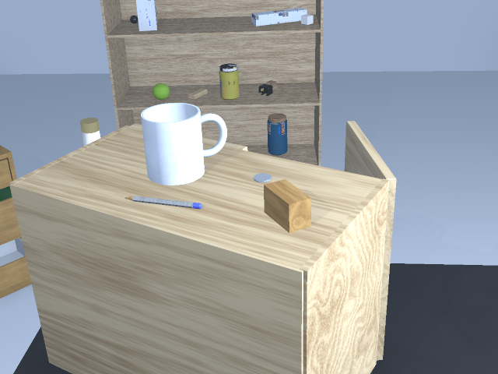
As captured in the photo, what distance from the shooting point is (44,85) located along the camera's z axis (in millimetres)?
5348

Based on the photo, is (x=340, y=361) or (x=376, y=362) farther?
(x=376, y=362)

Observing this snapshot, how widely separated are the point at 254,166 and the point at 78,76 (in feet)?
16.335

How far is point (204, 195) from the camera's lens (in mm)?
805

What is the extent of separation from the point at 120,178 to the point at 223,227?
0.200m

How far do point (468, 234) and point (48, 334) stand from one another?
2.435m

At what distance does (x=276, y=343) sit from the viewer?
2.317 feet

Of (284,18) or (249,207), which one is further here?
(284,18)

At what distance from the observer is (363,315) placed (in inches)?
33.55

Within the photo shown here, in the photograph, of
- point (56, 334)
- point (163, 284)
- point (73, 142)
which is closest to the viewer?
point (163, 284)

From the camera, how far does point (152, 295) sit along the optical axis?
0.788 meters

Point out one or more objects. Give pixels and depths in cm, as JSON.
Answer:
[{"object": "block", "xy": [287, 206], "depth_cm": 70.3}]

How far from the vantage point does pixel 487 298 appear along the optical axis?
1096 millimetres

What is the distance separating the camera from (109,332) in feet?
2.849

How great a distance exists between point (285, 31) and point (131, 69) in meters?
0.684

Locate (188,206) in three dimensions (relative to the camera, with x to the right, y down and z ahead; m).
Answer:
(-0.073, 0.024, 0.773)

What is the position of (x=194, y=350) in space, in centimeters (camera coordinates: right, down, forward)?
(-6.6, 20.0, 78.7)

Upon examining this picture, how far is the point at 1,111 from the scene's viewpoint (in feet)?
15.743
